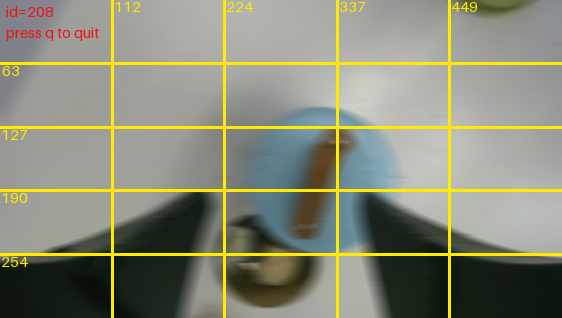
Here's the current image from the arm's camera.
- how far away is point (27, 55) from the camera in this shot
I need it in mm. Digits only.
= 357
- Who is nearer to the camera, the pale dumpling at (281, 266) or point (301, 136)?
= point (301, 136)
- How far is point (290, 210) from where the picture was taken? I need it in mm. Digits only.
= 205
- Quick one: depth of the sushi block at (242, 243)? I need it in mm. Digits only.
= 345
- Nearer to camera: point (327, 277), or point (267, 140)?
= point (267, 140)
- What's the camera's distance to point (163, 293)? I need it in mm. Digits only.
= 100
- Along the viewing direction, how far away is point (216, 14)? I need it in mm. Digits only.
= 349
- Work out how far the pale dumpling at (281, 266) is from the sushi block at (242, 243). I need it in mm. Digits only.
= 54
